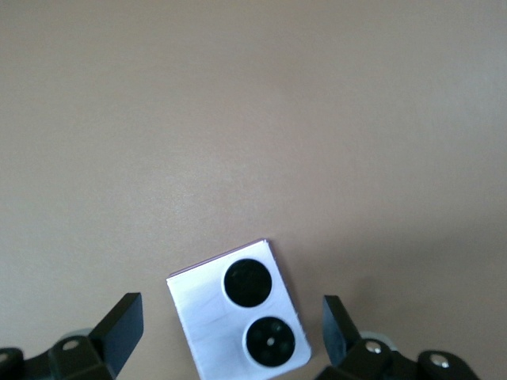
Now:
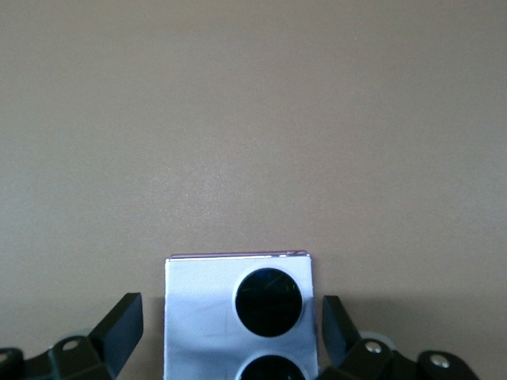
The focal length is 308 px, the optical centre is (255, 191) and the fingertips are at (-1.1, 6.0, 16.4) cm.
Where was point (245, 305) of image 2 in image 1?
[233, 289]
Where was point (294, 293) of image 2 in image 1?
[263, 270]
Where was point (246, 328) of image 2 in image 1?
[238, 305]
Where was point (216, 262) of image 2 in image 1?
[202, 268]
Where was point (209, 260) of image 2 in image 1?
[197, 269]
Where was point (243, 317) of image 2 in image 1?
[234, 297]
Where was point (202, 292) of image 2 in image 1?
[200, 294]
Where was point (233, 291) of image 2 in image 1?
[221, 283]
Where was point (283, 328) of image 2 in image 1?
[264, 296]
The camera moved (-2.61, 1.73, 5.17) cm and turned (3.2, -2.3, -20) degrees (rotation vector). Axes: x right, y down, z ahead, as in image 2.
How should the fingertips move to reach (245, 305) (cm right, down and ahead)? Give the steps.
In image 1: (233, 289)
Lens distortion: small
With the camera's turn undone = (233, 289) rotated by (-3.2, 2.3, 20) degrees = (209, 296)
Parallax in x = 209 − 245 = -36 px
Pixels from centre = 209 − 255 = -46 px
Depth = (focal length × move right − pixels from centre × move ahead) / parallax = (308 × (-2.61) − (-46) × 5.17) / (-36) = (-803.88 − (-237.82)) / (-36) = -566.06 / (-36) = 15.7 cm
Right of the camera = (x − centre x) × depth / focal length = (245 − 255) × 15.7 / 308 = -0.5 cm
Down from the camera = (y − centre y) × depth / focal length = (305 − 191) × 15.7 / 308 = 5.8 cm
Offset = (right, down, depth) − fingertips = (-0.5, 5.8, 15.7) − (-1.1, 6.0, 16.4) = (0.6, -0.2, -0.7) cm
Would closing now pinch that exact spot? yes
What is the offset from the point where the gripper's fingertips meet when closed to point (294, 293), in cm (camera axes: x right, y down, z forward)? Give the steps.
In image 1: (263, 270)
Lens distortion: small
With the camera's turn undone = (263, 270) rotated by (-3.2, 2.3, 20) degrees = (244, 288)
Parallax in x = 244 − 294 = -50 px
Pixels from centre = 244 − 255 = -11 px
Depth = (focal length × move right − pixels from centre × move ahead) / parallax = (308 × (-2.61) − (-11) × 5.17) / (-50) = (-803.88 − (-56.87)) / (-50) = -747.01 / (-50) = 14.9 cm
Right of the camera = (x − centre x) × depth / focal length = (294 − 255) × 14.9 / 308 = 1.9 cm
Down from the camera = (y − centre y) × depth / focal length = (293 − 191) × 14.9 / 308 = 4.9 cm
Offset = (right, down, depth) − fingertips = (1.9, 4.9, 14.9) − (-1.1, 6.0, 16.4) = (3.0, -1.1, -1.5) cm
Would closing now pinch that exact spot? maybe
